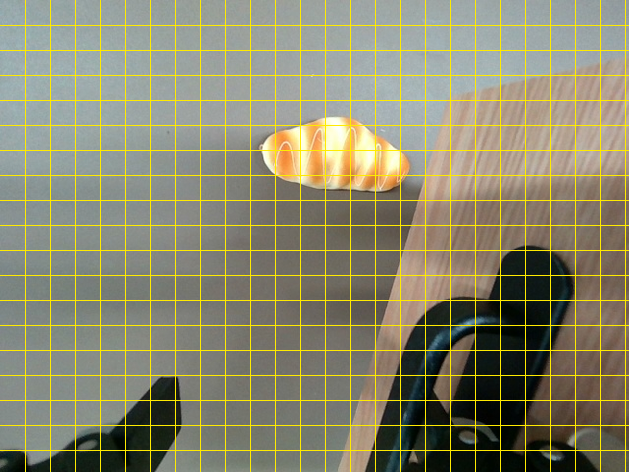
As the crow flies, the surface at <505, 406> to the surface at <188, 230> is 29.5 cm.
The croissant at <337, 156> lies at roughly 32.2 cm from the camera.
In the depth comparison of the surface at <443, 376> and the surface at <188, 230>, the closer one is the surface at <443, 376>.
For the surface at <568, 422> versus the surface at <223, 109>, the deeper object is the surface at <223, 109>.
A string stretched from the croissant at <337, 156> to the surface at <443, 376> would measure 20.8 cm.
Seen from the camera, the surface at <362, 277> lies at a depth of 39.4 cm.
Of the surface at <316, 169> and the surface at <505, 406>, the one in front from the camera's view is the surface at <505, 406>.
